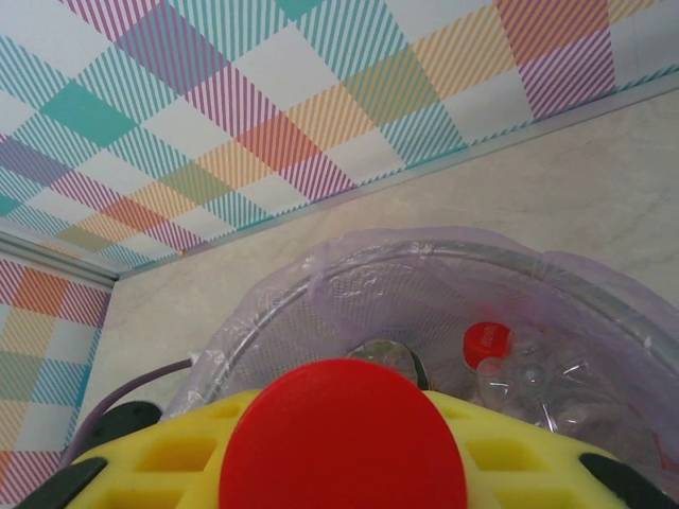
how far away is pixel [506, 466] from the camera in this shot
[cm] 7.0 cm
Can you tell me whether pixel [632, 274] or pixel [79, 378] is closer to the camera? pixel [632, 274]
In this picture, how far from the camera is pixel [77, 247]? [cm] 87.9 cm
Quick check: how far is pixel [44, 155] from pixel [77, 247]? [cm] 32.2 cm
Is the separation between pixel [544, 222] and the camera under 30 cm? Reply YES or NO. NO
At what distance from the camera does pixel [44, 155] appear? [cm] 60.9 cm
